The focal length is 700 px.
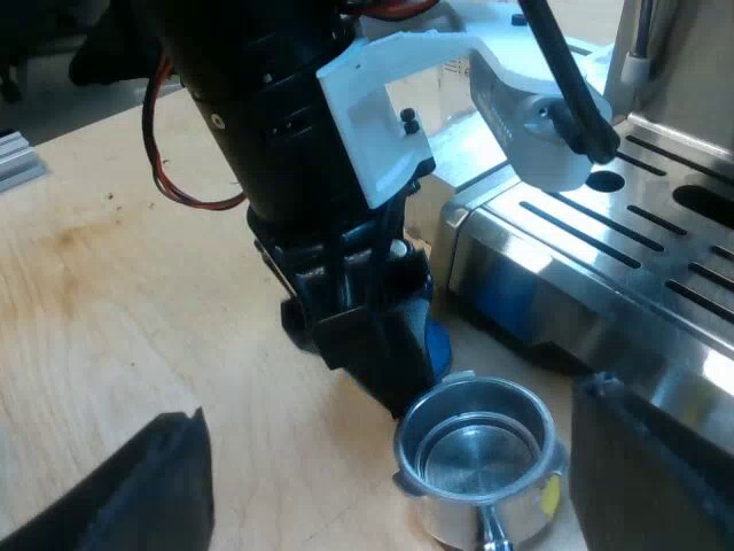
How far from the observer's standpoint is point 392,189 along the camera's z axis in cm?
24.4

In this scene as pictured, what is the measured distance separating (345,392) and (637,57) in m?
0.22

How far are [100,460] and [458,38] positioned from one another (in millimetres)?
236

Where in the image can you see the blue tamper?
(436, 343)

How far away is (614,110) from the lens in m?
0.39

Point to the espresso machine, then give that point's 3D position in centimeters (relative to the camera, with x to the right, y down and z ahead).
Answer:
(642, 263), at (11.0, -1.0, 29.3)

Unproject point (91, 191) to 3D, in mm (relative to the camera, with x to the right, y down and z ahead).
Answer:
(-199, -68, 492)

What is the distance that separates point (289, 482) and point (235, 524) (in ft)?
0.09

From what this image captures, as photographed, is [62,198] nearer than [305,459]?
No

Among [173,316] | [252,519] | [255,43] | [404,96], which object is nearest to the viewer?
[255,43]

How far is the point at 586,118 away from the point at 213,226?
27.7cm

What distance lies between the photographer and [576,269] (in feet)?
0.97

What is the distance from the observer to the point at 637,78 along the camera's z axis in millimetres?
357

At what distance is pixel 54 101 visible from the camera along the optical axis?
2.17 metres

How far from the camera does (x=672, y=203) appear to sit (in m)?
0.32

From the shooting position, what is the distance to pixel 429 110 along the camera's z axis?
20.70 inches

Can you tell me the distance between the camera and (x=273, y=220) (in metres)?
0.24

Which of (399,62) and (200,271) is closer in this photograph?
(399,62)

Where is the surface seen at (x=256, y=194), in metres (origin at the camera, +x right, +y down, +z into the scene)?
(-0.041, -0.032, 0.240)

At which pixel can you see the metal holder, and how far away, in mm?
(475,459), 272 mm
